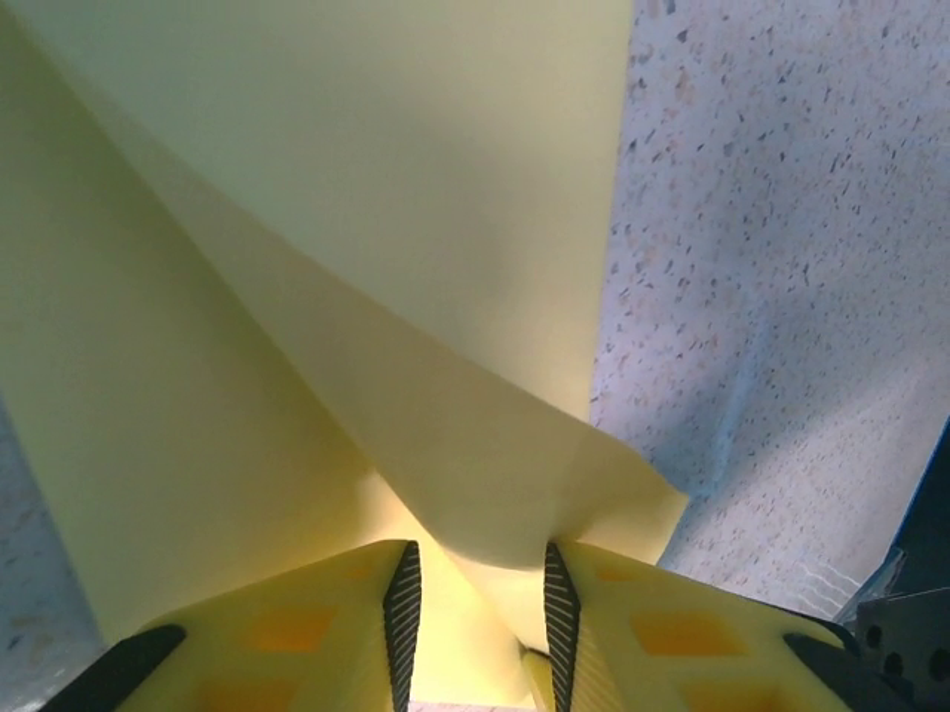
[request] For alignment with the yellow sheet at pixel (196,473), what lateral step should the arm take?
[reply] I'd say 1.5 inches to the left.
